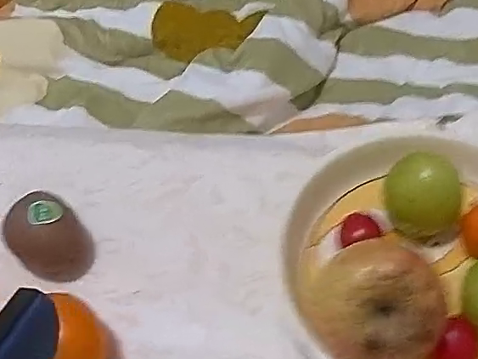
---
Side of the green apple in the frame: right.
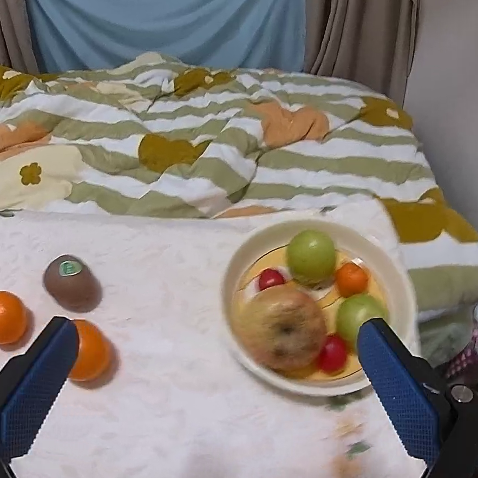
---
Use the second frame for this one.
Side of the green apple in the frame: right.
